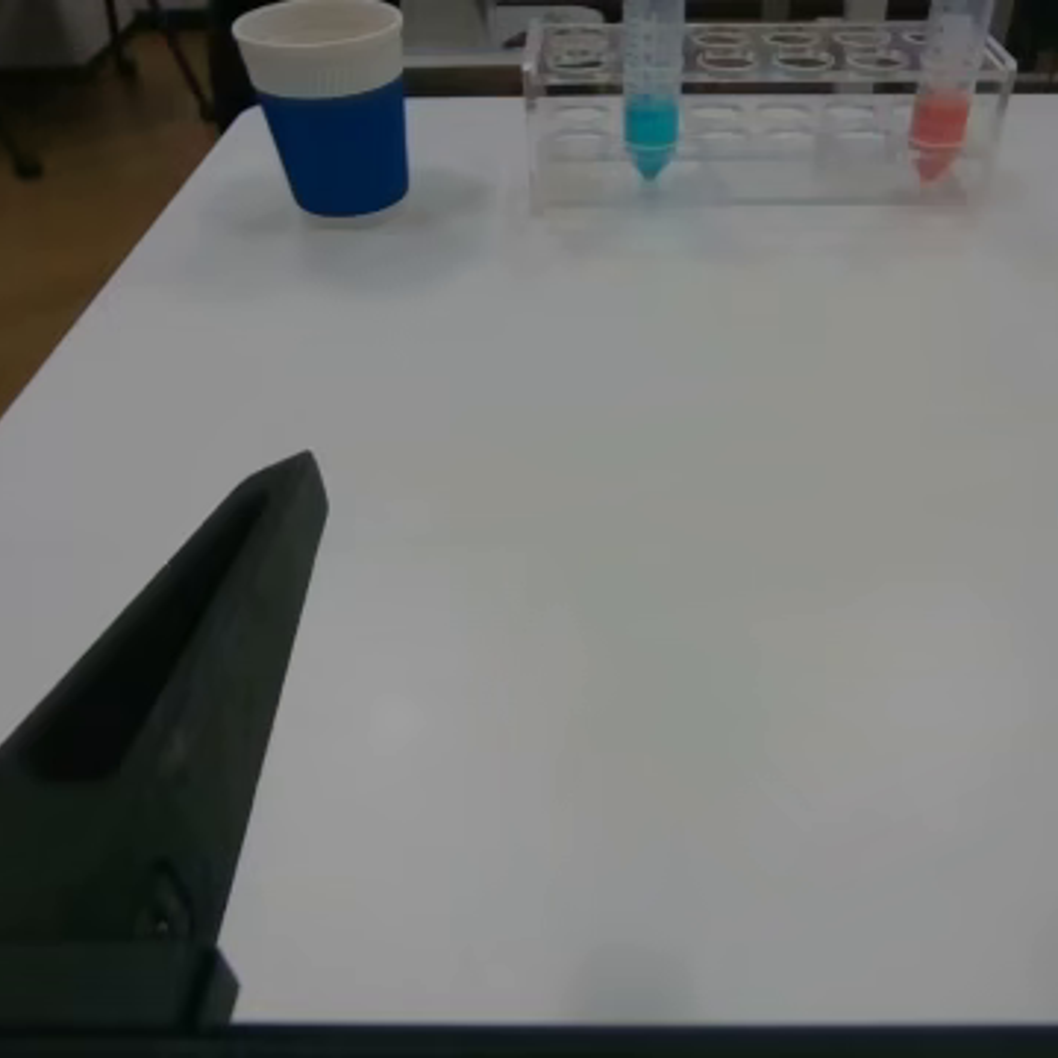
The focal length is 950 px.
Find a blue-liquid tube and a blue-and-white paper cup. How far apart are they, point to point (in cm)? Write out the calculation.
Blue-liquid tube: pixel (653, 119), depth ≈ 47.1 cm
Blue-and-white paper cup: pixel (360, 160), depth ≈ 45.7 cm
Gap across the image ≈ 14.5 cm
Depth gap = 47.1 - 45.7 = 1.4 cm
Total distance = √(gap across the image² + depth gap²) = √(14.5² + 1.4²) = 14.6 cm
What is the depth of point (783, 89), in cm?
59.7
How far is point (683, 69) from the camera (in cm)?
47.7
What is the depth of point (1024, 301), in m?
0.43
